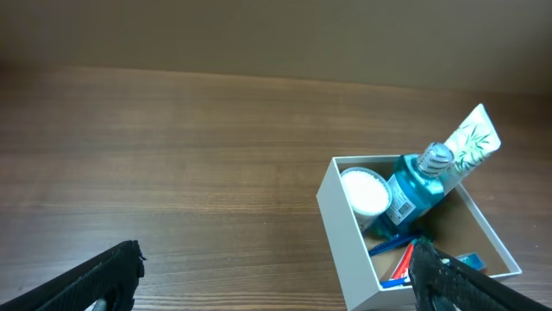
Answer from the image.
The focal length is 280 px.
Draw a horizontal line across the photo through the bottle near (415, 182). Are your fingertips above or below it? Below
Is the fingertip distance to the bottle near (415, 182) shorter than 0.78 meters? Yes
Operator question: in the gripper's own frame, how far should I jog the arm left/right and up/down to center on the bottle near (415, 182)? Right 0.182 meters / down 0.119 meters
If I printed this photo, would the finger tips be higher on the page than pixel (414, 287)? Yes
